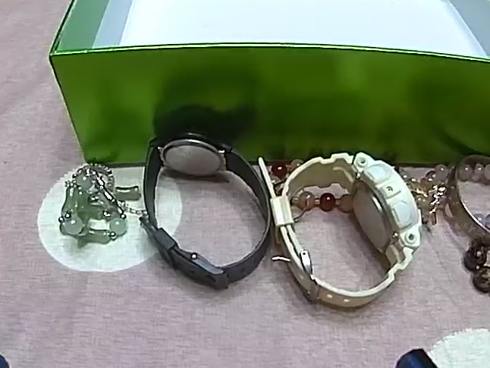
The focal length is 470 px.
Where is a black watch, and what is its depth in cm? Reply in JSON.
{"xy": [190, 154], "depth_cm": 21.6}
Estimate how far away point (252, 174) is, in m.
0.21
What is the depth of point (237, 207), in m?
0.22
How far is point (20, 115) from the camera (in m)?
0.27
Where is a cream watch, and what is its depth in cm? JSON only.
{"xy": [383, 206], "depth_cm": 17.6}
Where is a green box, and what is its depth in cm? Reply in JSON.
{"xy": [286, 30], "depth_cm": 30.2}
